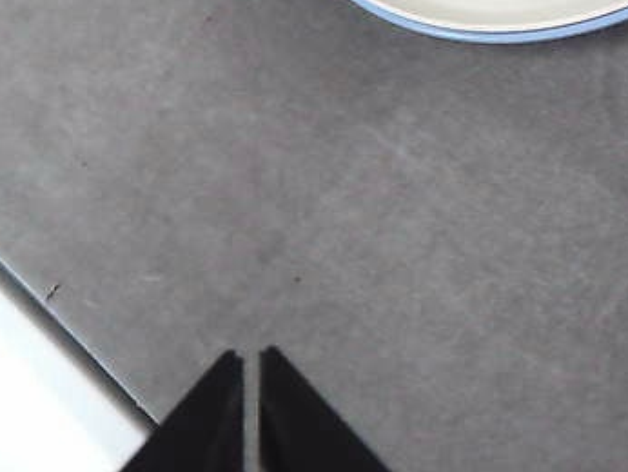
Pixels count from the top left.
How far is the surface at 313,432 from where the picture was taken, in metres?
I'd say 0.096 m.
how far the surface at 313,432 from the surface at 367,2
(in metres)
Approximately 0.240 m.
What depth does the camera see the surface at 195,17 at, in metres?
Depth: 0.361 m.
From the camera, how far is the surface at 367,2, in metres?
0.308 m.
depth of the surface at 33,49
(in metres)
0.385 m from the camera.
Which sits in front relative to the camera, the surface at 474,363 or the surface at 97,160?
Pretty sure it's the surface at 474,363.
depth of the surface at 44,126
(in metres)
Close to 0.374 m.
